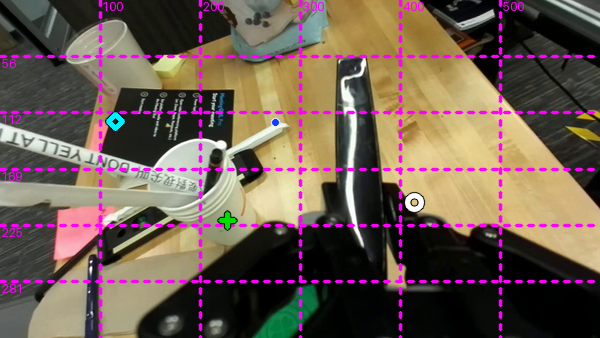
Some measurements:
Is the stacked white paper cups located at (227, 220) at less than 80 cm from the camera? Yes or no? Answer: yes
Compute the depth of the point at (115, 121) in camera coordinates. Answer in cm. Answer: around 49.0 cm
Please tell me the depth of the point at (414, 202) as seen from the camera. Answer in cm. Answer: around 36.6 cm
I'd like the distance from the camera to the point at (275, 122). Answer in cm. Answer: around 48.6 cm
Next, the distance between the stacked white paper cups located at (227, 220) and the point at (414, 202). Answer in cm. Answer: around 19.6 cm
